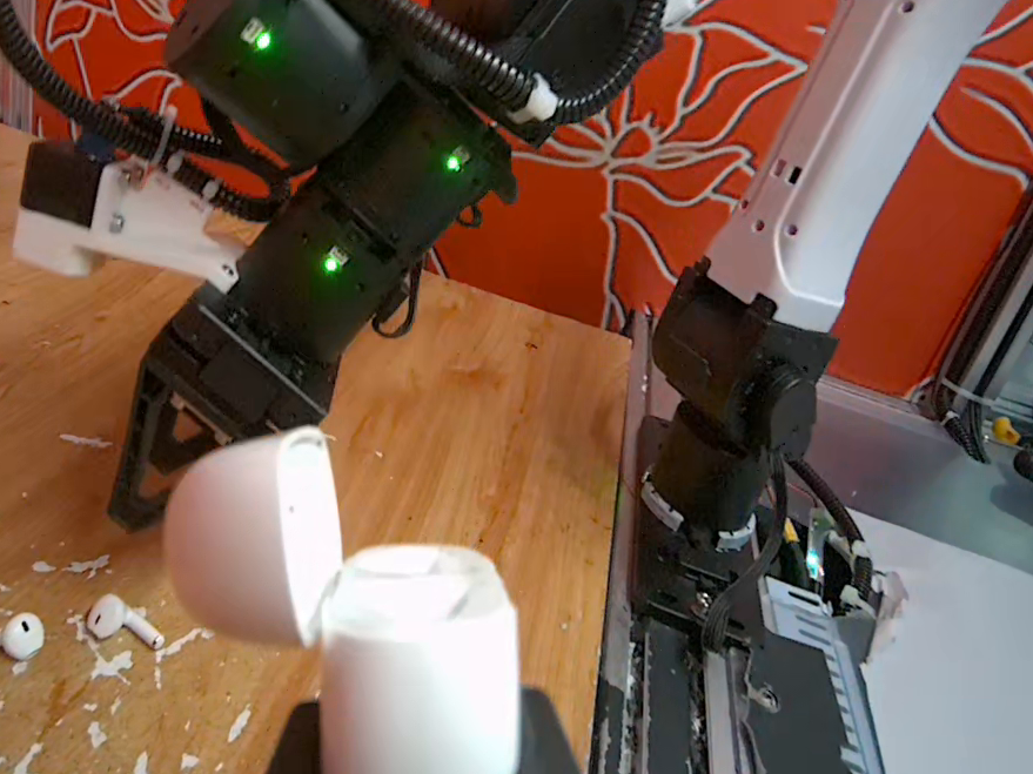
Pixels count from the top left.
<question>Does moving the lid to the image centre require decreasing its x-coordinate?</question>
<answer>No</answer>
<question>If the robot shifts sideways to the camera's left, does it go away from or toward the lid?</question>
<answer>Toward</answer>
